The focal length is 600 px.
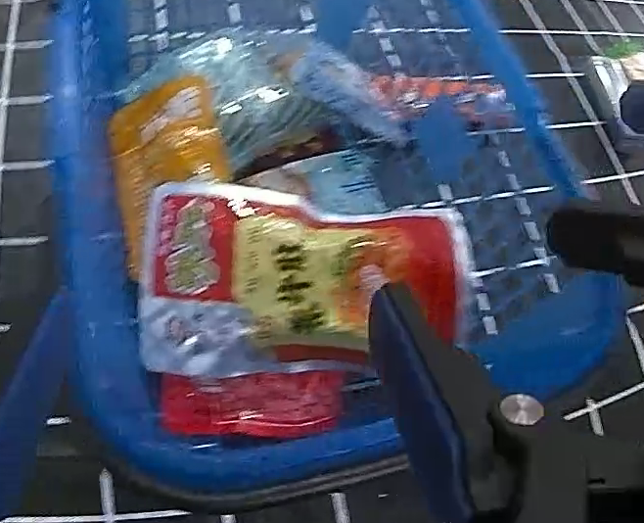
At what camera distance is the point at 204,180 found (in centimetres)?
25.7

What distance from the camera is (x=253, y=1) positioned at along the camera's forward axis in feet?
1.259

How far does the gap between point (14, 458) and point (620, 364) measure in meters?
0.334

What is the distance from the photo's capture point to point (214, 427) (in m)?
0.256

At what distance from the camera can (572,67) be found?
432 mm

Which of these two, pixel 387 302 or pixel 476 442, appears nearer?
pixel 476 442

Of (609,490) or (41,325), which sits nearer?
(609,490)

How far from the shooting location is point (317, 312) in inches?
9.74

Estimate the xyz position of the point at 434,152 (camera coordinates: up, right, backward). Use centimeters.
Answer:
(5.0, 5.4, -27.8)

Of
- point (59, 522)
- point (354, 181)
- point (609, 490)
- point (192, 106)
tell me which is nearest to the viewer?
point (609, 490)

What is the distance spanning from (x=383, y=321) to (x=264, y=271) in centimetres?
13.6

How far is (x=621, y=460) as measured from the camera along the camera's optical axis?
79mm

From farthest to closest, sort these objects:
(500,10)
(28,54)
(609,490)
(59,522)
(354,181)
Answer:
(500,10) > (28,54) > (354,181) > (59,522) > (609,490)

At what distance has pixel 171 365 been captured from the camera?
0.811 ft

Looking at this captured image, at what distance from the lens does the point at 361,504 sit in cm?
26.3

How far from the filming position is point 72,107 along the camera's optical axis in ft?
0.558

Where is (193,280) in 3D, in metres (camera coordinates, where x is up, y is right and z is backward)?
(-0.008, -0.053, -0.246)

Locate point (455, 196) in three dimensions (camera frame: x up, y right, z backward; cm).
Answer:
(2.8, 6.1, -26.9)

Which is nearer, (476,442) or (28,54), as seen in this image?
(476,442)

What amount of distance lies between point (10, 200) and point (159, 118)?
95mm

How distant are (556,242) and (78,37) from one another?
0.167 metres

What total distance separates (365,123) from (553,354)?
160mm
